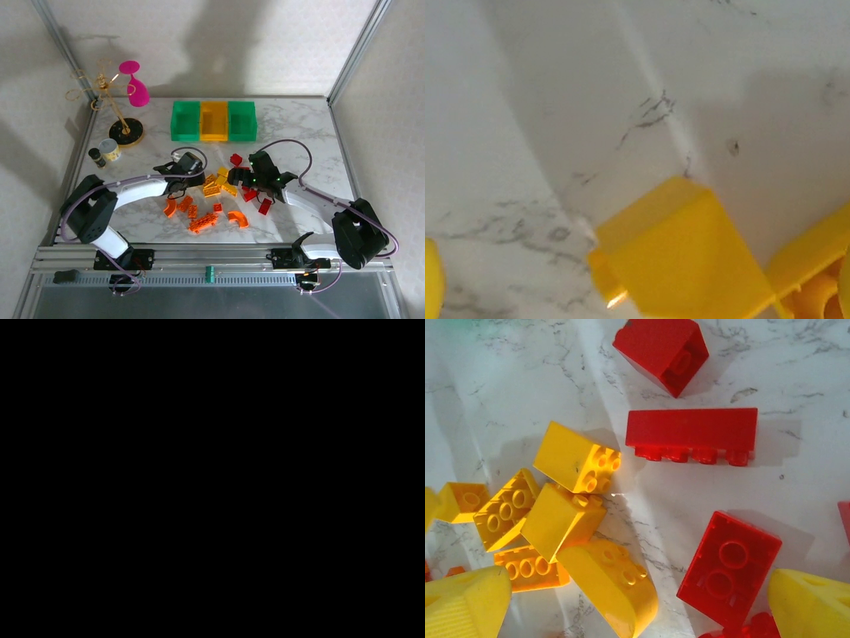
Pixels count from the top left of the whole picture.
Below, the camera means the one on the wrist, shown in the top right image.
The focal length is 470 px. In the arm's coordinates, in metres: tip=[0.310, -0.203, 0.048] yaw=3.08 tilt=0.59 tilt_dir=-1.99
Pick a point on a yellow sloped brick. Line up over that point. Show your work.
Yellow sloped brick: at (674, 253)
Going straight down, the gripper lands at: (632, 254)
Error right in the image ≈ 0.010 m
Error up in the image ≈ 0.000 m
Image right, in the arm's axes = (cos(yaw), sin(yaw)) = (cos(3.08), sin(3.08)) = (-0.998, 0.062)
Image up, in the arm's axes = (-sin(yaw), cos(yaw)) = (-0.062, -0.998)
Move = error right × image right + error up × image up = 0.010 × (-0.998, 0.062) + 0.000 × (-0.062, -0.998) = (-0.010, 0.001) m
Goal = tip + move = (0.310, -0.203) + (-0.010, 0.001) = (0.300, -0.202) m
Distance to move = √((-0.010)² + 0.001²) = 0.010 m
Lined up to begin with (within 0.02 m)? 0.010 < 0.02, so yes
